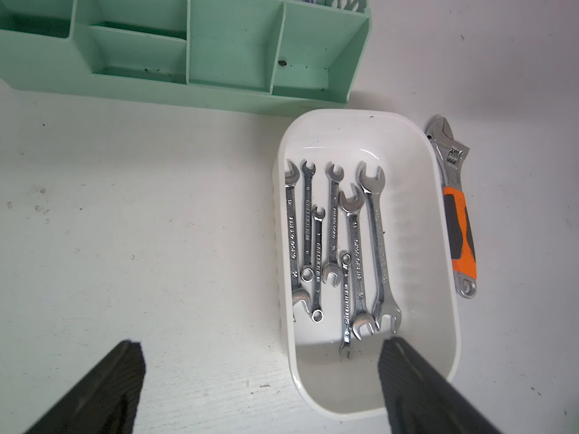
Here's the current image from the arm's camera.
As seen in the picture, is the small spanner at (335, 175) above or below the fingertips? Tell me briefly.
In the picture, the small spanner at (335, 175) is above the fingertips.
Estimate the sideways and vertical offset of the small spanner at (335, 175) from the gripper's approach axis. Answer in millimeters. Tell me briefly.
Move the gripper 79mm to the right and 54mm down.
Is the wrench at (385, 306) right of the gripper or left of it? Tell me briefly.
The wrench at (385, 306) is positioned to the gripper's right.
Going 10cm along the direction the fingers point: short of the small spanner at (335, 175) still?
yes
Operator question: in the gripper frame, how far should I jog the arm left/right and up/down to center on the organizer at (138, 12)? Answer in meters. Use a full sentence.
It's 0.116m to the left and 0.097m up in the gripper's frame.
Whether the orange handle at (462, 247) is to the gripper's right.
yes
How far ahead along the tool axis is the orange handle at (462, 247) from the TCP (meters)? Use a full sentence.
Along the tool axis, the orange handle at (462, 247) sits beyond the tool tip by 0.219m.
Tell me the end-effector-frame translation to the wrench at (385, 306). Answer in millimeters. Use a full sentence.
It's 131mm to the right, 170mm down and 170mm forward in the gripper's frame.
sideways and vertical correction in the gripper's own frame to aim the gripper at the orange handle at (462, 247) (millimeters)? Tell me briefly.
Go 233mm to the right and 133mm down.
